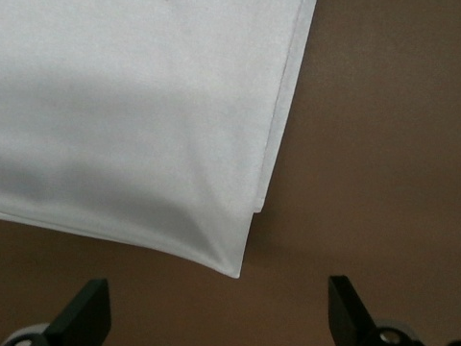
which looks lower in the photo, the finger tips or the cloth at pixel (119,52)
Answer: The finger tips.
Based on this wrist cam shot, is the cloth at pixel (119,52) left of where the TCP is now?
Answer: Yes.
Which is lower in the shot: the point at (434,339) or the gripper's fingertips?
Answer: The point at (434,339).
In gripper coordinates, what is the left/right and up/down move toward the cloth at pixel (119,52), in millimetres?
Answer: 64 mm left, 108 mm up.
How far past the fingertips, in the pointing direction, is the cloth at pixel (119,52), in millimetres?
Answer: 73 mm.
